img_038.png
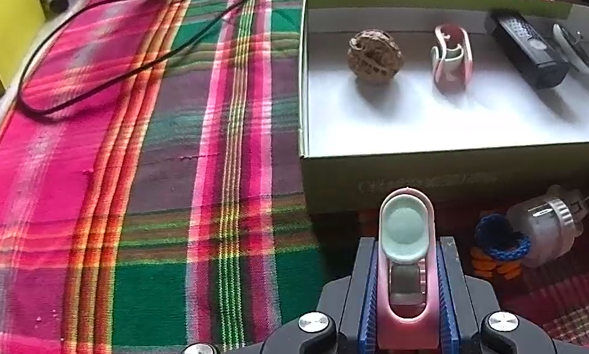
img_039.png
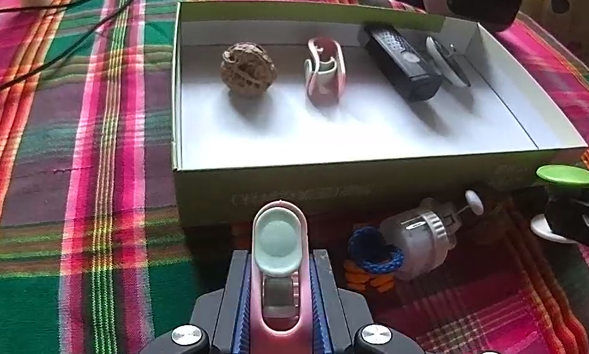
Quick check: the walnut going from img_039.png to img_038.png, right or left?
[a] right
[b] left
[a] right
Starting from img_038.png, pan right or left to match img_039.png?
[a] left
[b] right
[b] right
